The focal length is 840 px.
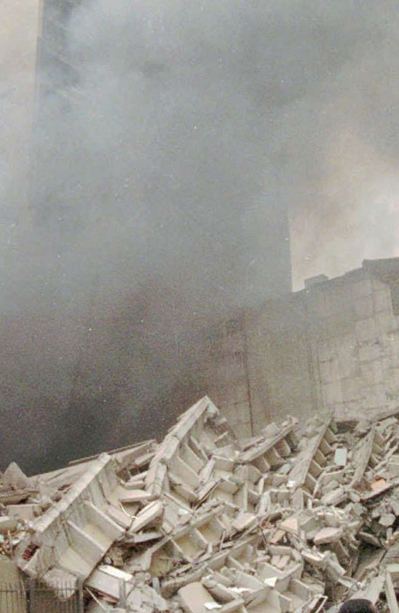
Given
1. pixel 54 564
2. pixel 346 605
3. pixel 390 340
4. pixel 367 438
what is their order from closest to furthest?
pixel 346 605, pixel 54 564, pixel 367 438, pixel 390 340

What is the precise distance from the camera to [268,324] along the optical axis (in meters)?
28.7

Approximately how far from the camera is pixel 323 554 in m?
15.9

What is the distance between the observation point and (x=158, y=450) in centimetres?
1808

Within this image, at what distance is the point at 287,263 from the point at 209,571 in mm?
20172

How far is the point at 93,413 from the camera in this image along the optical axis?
1133 inches

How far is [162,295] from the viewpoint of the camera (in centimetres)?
2960

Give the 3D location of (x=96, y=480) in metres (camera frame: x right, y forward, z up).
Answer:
(-1.91, 15.51, -3.25)

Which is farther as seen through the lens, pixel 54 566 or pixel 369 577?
pixel 369 577

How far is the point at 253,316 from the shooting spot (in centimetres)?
2920

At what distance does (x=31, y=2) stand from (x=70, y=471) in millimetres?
15752

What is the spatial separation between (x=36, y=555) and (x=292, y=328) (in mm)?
16668

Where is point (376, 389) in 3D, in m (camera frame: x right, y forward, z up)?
(5.42, 25.50, -2.56)

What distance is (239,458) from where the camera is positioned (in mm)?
19581

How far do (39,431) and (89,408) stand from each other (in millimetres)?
2353

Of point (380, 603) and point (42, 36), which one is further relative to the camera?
point (42, 36)

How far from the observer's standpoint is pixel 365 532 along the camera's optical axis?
17.6 metres

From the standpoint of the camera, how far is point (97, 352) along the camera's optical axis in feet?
93.4

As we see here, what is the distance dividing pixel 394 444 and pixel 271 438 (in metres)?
3.11

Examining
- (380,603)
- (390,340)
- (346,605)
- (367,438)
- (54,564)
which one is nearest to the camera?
(346,605)

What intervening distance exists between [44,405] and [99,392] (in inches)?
107

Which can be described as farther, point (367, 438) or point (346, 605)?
point (367, 438)

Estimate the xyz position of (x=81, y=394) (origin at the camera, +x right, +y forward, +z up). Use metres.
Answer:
(-3.95, 27.94, -2.94)
